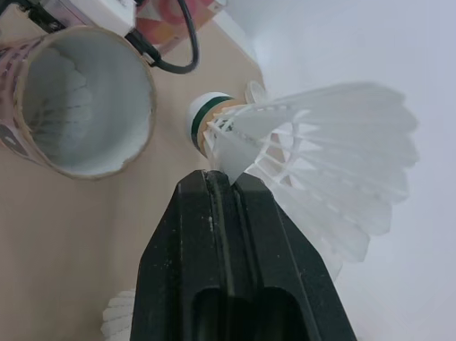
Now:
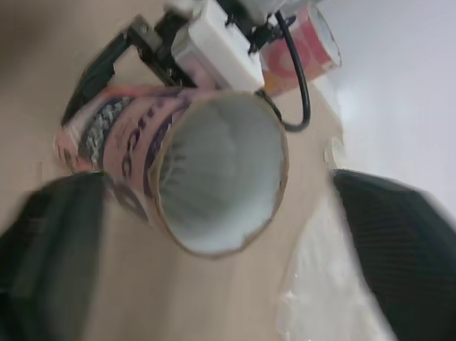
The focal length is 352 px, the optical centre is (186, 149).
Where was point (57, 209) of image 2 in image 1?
on the gripper
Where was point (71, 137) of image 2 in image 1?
out of view
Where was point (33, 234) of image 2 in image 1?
on the gripper
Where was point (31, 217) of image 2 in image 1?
on the gripper
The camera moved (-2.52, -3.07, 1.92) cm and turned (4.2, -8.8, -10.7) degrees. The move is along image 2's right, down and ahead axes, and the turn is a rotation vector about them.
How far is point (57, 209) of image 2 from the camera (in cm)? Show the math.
Same point in image 1: it moves with the camera, so can't triangulate
Depth ≈ 6.8 cm
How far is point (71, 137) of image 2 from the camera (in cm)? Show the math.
Same point in image 1: out of view, so can't triangulate
Depth ≈ 21.7 cm
